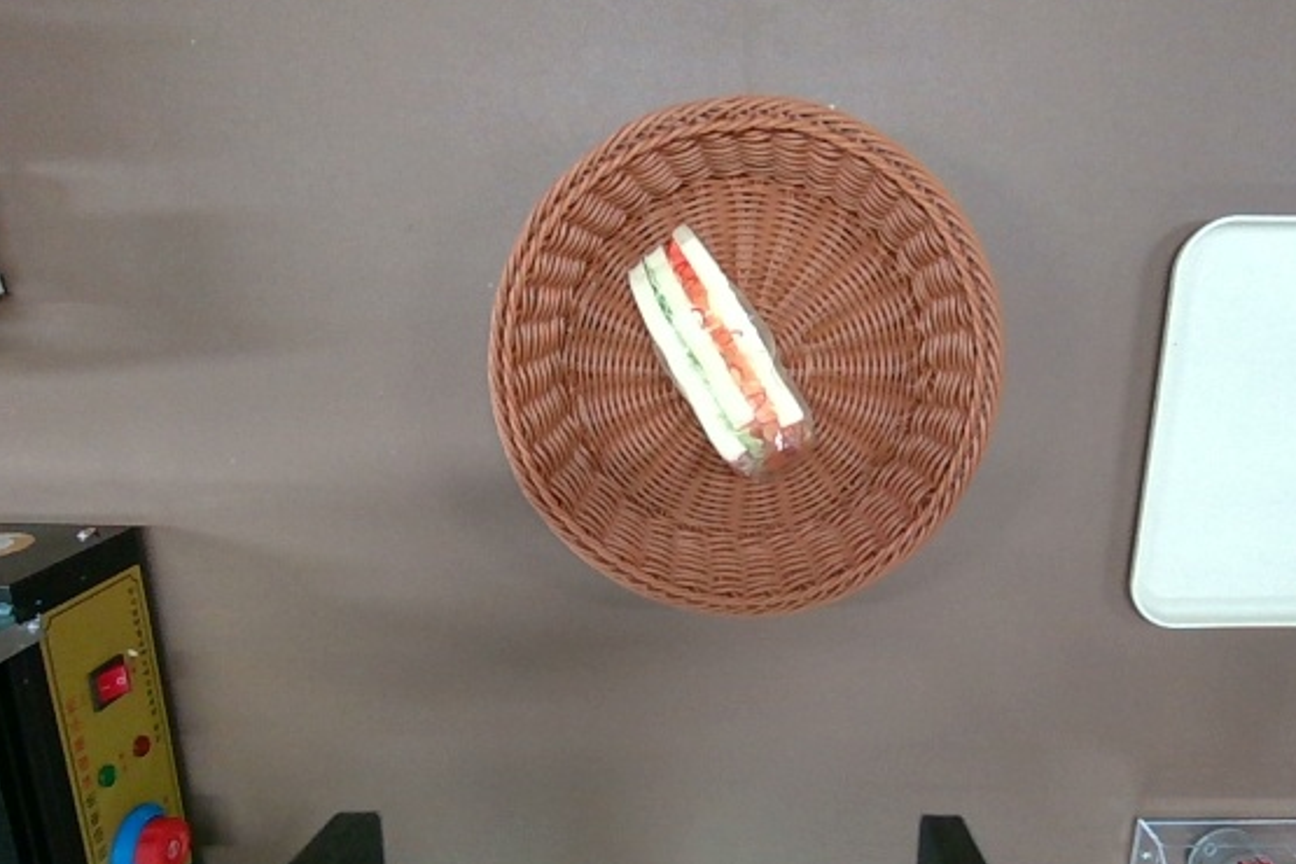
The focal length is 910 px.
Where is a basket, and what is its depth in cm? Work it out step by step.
Location: (907, 479)
Opposite edges: (744, 96), (744, 612)
Apparent span = 612 - 96 = 516 px
Real span ≈ 29.0 cm
Depth = focal length · real span / apparent span = 910 · 29.0 / 516 = 51.1 cm
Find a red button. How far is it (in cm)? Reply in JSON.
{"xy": [157, 846], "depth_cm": 60.0}
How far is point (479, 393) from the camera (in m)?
0.572
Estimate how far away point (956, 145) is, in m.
0.533
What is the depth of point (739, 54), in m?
0.518
